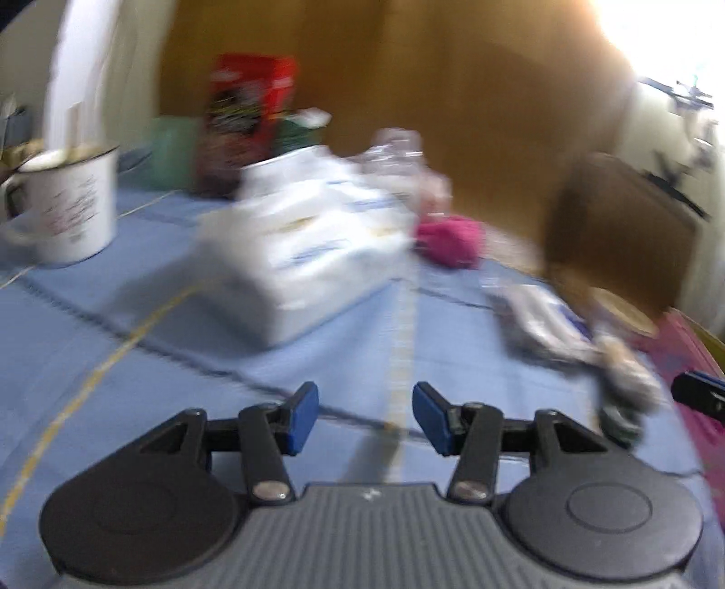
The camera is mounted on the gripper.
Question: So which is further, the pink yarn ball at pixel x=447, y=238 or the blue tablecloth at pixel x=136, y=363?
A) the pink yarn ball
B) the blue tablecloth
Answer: A)

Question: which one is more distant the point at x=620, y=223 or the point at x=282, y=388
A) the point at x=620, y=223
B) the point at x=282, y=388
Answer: A)

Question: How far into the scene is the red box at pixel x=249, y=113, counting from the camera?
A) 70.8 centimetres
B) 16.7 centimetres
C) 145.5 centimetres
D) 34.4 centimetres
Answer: D)

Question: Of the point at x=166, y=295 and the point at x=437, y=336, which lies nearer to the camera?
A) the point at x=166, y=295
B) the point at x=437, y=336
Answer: A)

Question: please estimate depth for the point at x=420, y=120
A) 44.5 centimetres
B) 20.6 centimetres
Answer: A)

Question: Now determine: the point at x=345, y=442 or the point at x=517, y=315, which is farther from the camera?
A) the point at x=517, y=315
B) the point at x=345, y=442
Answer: A)

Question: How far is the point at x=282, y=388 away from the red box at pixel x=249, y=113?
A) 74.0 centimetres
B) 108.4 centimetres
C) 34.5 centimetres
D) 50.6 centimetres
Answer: C)

